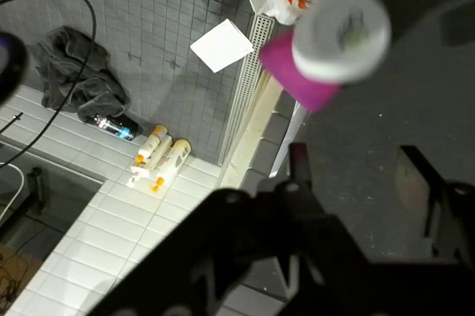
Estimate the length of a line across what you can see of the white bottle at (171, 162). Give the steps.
True size ≈ 29.8 cm
Edge pixels: (154, 191), (185, 140)
Apparent size = √((185 - 154)² + (191 - 140)²) = 60 px
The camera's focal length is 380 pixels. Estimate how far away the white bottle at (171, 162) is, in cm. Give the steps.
Depth = focal length × true size / apparent size = 380 × 29.8 / 60 = 188.7 cm
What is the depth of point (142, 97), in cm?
182.0
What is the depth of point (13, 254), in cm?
245.5
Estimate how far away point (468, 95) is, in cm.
23.5
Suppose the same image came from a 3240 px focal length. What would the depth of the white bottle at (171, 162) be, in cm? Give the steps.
Depth = focal length × true size / apparent size = 3240 × 29.8 / 60 = 1609.2 cm
